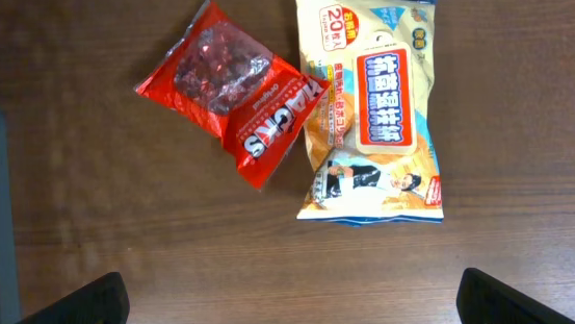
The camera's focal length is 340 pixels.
Measured from the camera, the surface at (x=229, y=229) is 33.5 cm away.
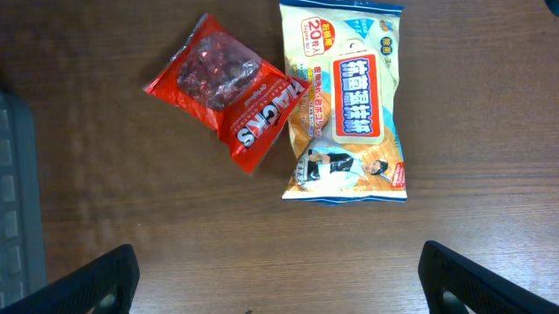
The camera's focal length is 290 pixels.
Measured from the camera, the surface at (x=417, y=231) is 33.0 cm away.
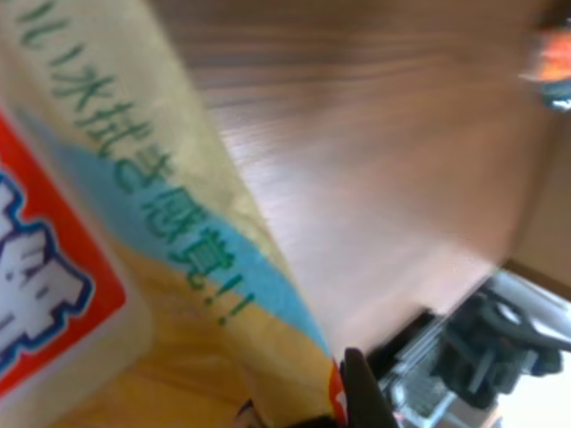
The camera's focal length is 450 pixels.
Measured from the camera, the surface at (x=391, y=210) is 38.0 cm away.
